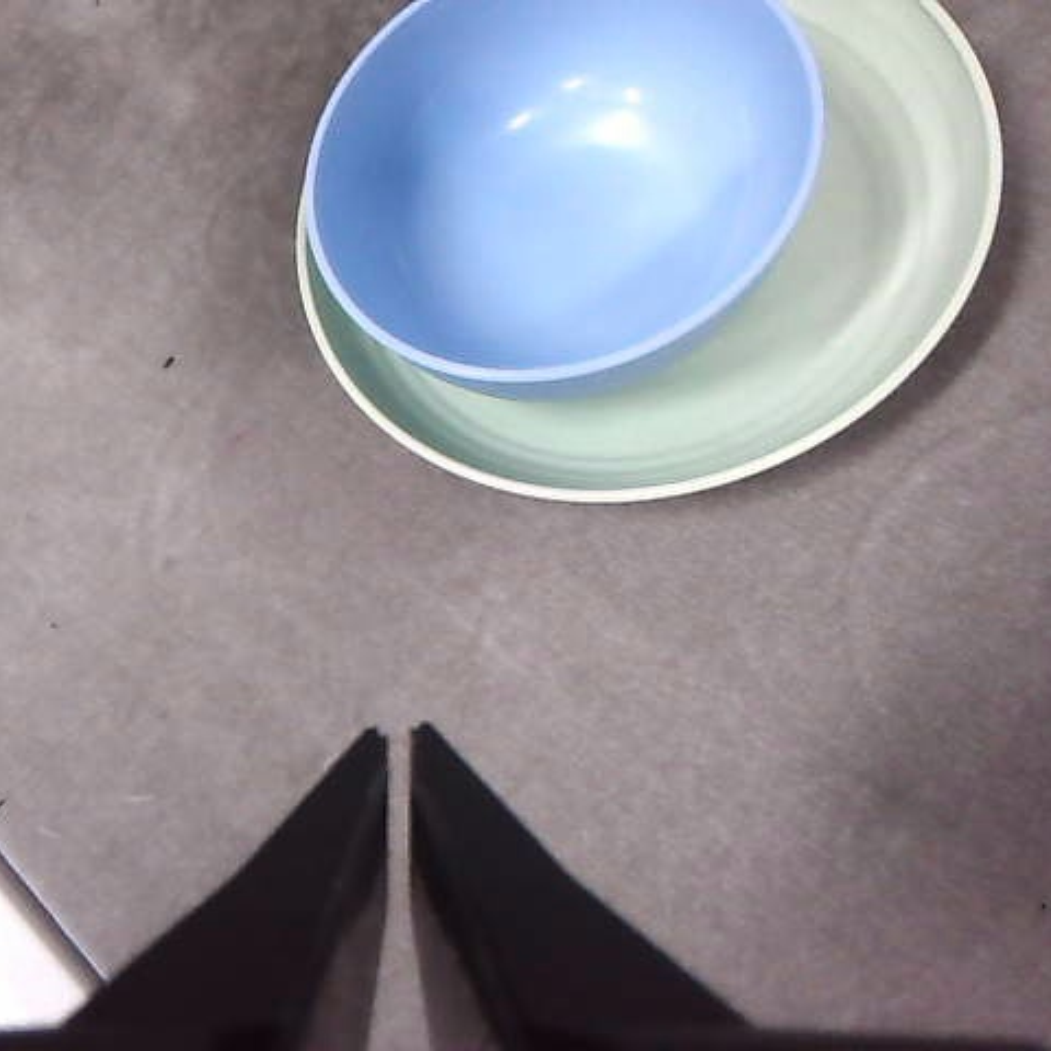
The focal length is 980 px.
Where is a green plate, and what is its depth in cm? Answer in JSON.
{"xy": [870, 283], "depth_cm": 27.9}
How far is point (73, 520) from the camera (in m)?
0.338
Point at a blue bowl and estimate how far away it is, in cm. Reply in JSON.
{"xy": [548, 185], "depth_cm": 31.5}
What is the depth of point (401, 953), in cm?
26.3
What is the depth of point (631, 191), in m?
0.307
